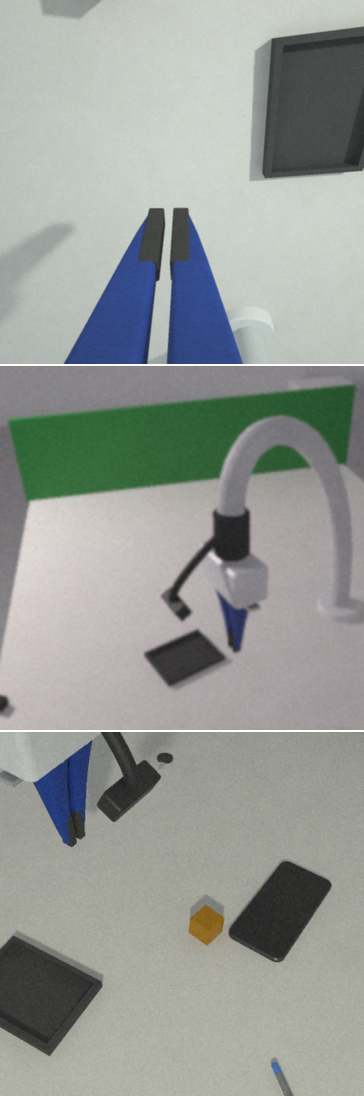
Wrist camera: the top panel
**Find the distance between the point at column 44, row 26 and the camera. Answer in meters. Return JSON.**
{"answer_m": 0.195}

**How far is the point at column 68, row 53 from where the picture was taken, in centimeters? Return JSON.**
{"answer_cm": 20.4}

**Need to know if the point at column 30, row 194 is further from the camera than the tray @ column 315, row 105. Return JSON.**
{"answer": true}

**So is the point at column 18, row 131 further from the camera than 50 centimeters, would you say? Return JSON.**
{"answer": false}

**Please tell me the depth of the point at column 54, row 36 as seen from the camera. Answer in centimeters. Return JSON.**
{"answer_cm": 19.8}

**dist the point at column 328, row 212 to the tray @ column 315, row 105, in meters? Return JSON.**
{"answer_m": 0.138}

